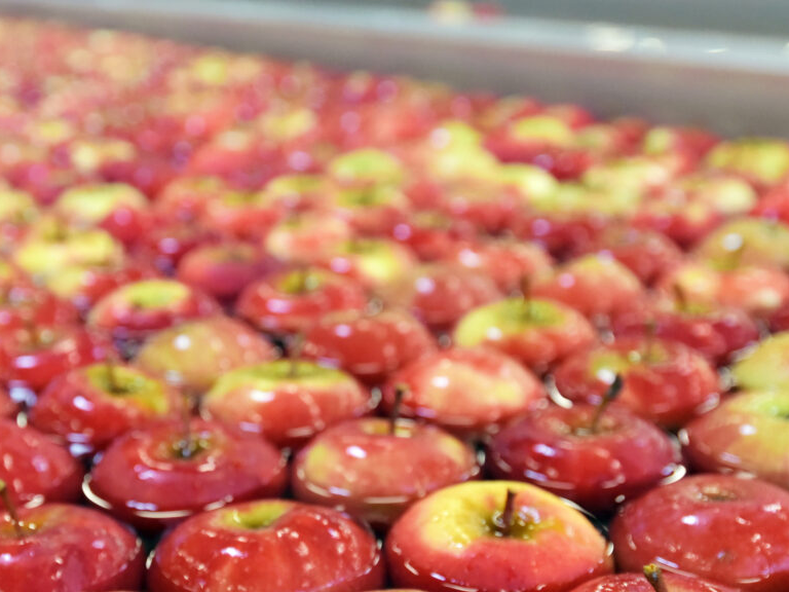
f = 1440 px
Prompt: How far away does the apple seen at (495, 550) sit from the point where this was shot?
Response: Roughly 448 mm

